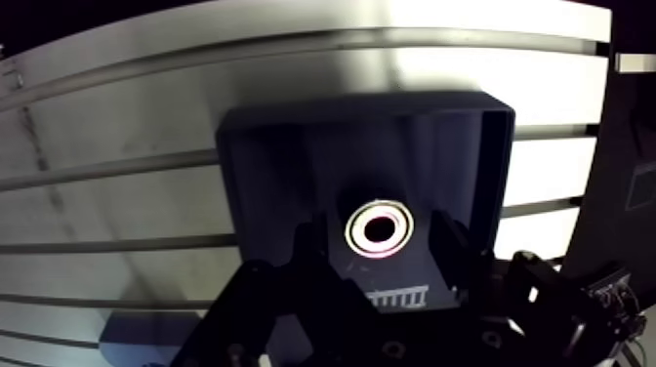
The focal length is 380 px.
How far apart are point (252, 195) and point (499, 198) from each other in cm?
12.0

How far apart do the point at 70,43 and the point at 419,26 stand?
16.6 cm

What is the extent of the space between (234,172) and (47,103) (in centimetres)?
11.2

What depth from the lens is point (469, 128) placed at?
170mm

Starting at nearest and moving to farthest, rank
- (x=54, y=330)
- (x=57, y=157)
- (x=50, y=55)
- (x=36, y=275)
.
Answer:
(x=50, y=55) < (x=57, y=157) < (x=36, y=275) < (x=54, y=330)

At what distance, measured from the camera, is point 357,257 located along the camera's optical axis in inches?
7.93

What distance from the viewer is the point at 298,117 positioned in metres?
0.150

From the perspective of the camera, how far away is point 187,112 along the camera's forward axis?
0.548 ft

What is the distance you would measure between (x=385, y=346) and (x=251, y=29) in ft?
0.439

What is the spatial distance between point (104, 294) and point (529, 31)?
30.0cm

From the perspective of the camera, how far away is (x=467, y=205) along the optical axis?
18.9cm

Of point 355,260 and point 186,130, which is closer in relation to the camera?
point 186,130

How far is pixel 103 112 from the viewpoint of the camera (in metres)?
0.164

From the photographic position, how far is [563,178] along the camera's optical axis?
192mm

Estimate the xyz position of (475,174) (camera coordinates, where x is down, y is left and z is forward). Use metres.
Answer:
(-0.007, -0.084, 0.181)

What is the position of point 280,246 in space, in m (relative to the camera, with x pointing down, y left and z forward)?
(0.031, 0.017, 0.196)

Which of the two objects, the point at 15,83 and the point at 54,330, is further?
the point at 54,330

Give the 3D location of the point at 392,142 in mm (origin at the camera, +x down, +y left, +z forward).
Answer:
(-21, -37, 172)

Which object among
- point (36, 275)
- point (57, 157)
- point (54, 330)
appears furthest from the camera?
point (54, 330)

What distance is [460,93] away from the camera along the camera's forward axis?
162 mm

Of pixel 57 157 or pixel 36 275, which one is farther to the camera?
pixel 36 275

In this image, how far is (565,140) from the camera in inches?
7.12

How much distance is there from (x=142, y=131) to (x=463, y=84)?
158mm
